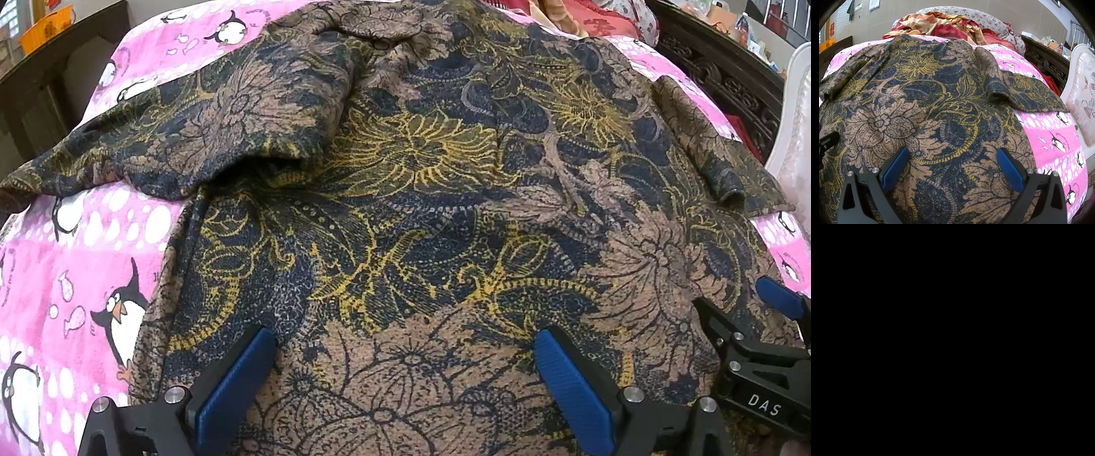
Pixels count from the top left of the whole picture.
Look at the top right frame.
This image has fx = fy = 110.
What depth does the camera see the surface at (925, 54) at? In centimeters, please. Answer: 21.3 centimeters
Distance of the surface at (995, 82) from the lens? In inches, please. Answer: 5.8 inches
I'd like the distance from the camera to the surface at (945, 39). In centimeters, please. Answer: 36.2 centimeters
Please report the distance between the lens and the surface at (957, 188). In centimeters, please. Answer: 8.1 centimeters
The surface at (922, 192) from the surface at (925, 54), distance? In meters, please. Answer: 0.262 meters
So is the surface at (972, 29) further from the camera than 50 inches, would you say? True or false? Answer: false
